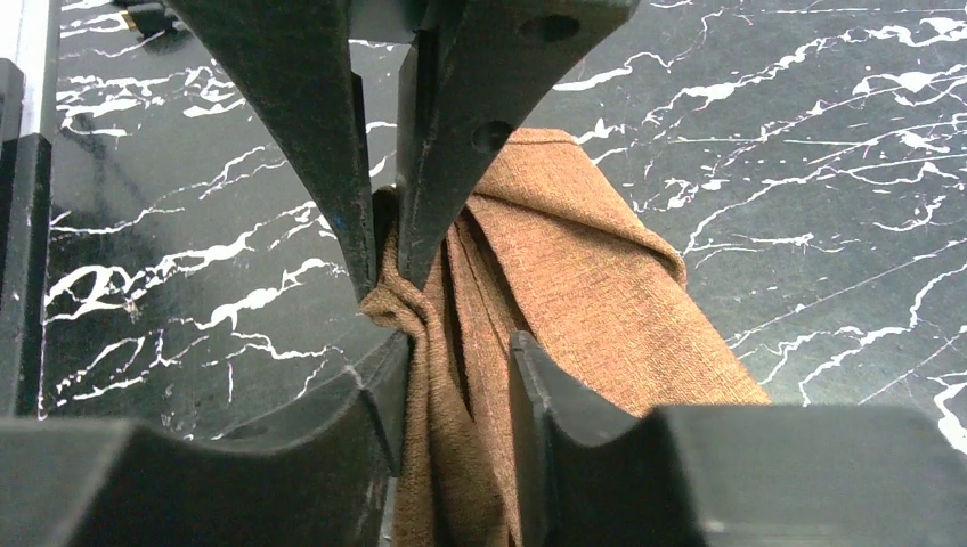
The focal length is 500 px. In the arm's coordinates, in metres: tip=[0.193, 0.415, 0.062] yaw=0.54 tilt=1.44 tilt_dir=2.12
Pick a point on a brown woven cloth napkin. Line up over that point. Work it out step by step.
Brown woven cloth napkin: at (552, 268)
Where the gripper would land: (465, 370)
Error right in the image ≈ 0.034 m
Error up in the image ≈ 0.044 m
Image right, in the arm's axes = (cos(yaw), sin(yaw)) = (cos(0.54), sin(0.54)) = (0.858, 0.514)
Image up, in the arm's axes = (-sin(yaw), cos(yaw)) = (-0.514, 0.858)
Move = error right * image right + error up * image up = 0.034 * (0.858, 0.514) + 0.044 * (-0.514, 0.858) = (0.007, 0.055) m
Target = tip + move = (0.193, 0.415) + (0.007, 0.055) = (0.200, 0.470) m
Length of the move = sqrt(0.007^2 + 0.055^2) = 0.055 m
Lined up before moving (within 0.02 m)? 0.055 >= 0.02, so no
